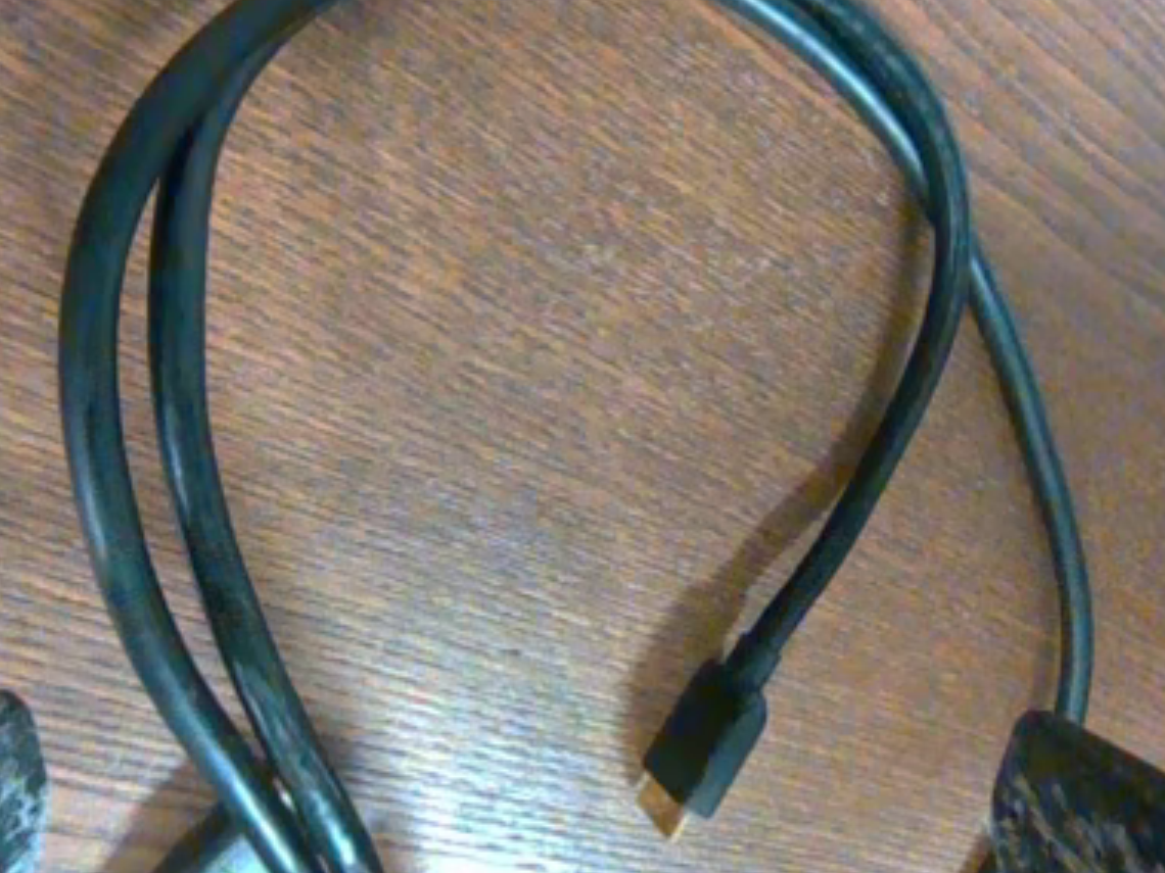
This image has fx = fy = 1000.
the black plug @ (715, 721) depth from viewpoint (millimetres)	165
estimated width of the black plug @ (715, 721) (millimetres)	14
